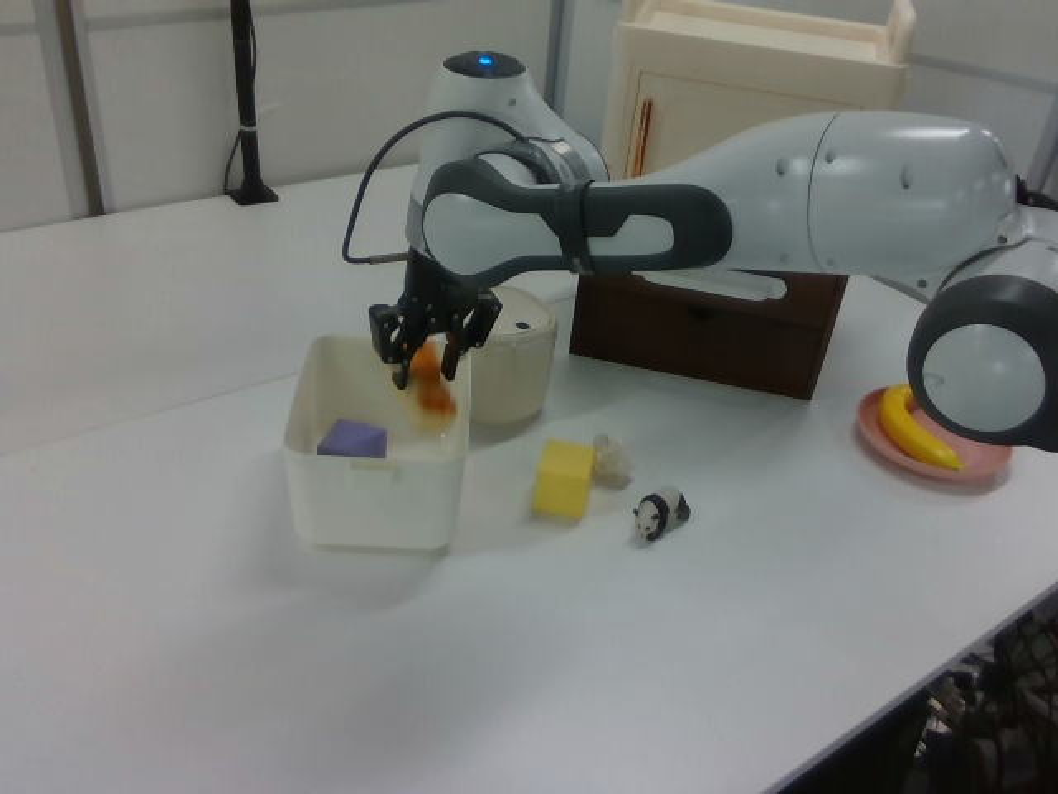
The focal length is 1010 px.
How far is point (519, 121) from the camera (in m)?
0.831
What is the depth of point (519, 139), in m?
0.838
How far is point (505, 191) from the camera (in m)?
0.750
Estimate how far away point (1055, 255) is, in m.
0.620
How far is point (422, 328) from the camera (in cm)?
100.0
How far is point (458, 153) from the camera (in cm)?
85.2
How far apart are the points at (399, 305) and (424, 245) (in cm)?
8.8
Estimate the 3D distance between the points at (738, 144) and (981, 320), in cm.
21.0
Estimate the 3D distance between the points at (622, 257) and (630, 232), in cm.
2.1
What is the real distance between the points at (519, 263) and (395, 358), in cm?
29.6
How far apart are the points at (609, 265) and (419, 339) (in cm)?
32.7
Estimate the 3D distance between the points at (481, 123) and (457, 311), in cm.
22.3
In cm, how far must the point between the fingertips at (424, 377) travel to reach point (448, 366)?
2.9
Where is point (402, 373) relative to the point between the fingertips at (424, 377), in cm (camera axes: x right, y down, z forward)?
-1.9, -0.5, -3.3
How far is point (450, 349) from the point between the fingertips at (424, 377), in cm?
4.2
